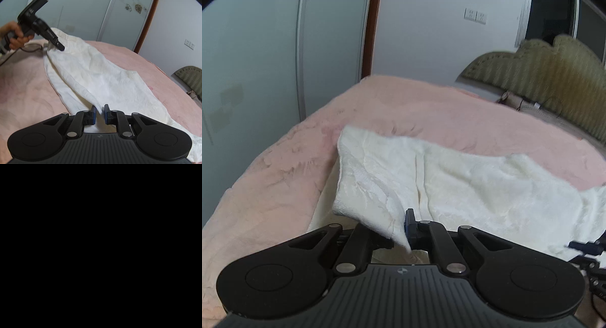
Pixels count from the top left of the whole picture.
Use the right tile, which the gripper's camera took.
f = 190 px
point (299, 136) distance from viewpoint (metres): 0.27
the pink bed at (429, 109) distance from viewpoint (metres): 0.47
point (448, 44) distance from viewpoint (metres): 1.17
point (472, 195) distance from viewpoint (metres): 0.22
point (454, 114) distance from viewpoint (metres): 0.48
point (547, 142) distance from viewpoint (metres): 0.50
